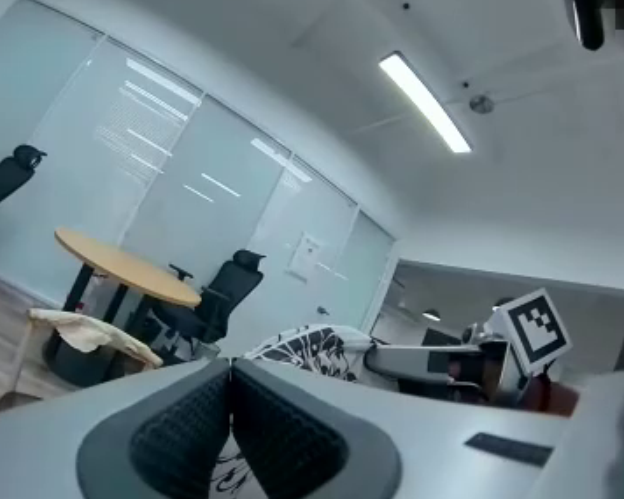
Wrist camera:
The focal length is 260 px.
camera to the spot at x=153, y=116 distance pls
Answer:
186 cm.
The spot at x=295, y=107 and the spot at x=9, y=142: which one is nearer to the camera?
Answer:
It's the spot at x=9, y=142.
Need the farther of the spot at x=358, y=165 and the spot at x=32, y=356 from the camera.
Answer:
The spot at x=358, y=165 is farther.
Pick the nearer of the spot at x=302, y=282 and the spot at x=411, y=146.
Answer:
It looks like the spot at x=302, y=282 is nearer.
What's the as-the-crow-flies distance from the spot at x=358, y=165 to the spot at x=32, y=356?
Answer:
It's about 361 cm.
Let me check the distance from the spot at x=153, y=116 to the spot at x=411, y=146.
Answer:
Around 346 cm.
